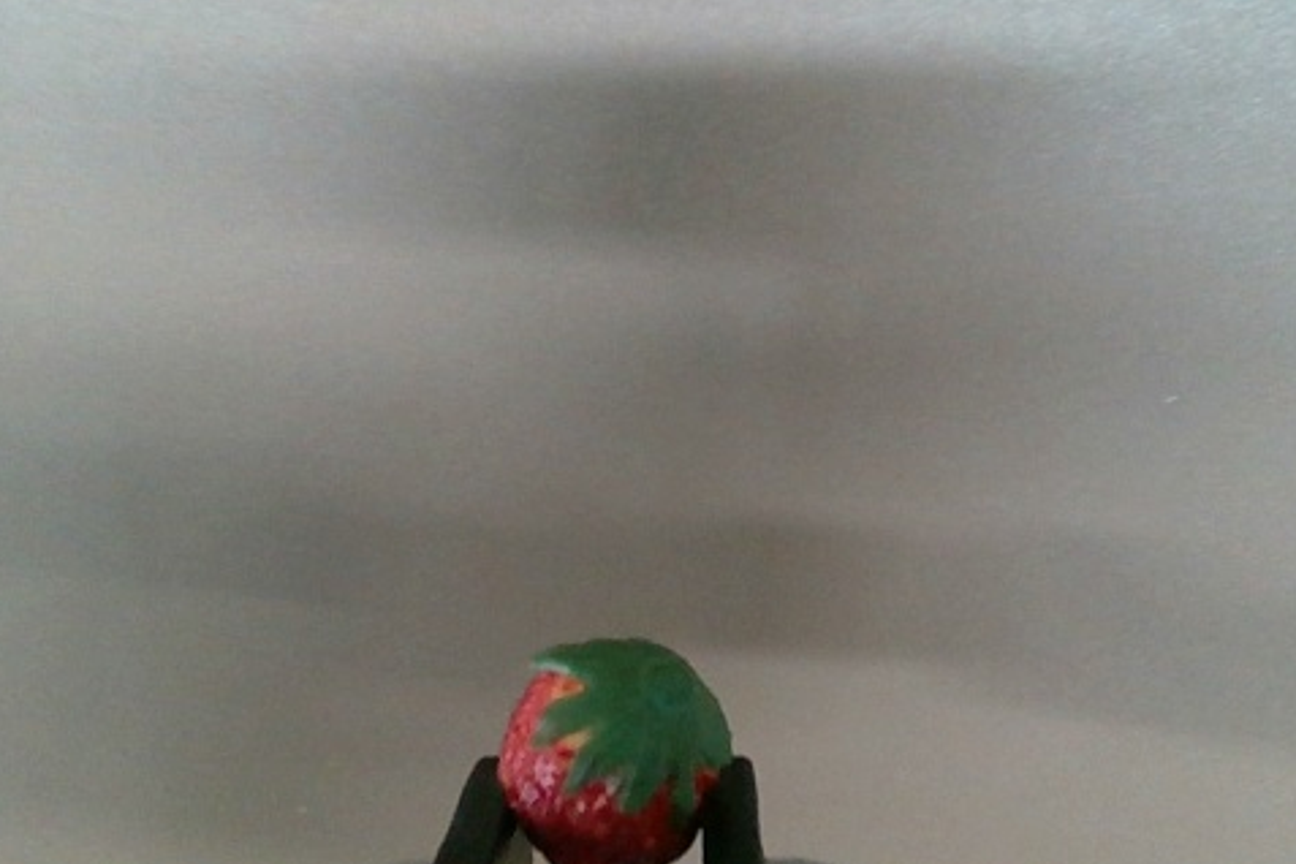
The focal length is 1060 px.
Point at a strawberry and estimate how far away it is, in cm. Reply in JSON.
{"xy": [615, 762], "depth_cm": 13.7}
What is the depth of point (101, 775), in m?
0.30
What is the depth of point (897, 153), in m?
0.20
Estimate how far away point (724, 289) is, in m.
0.21
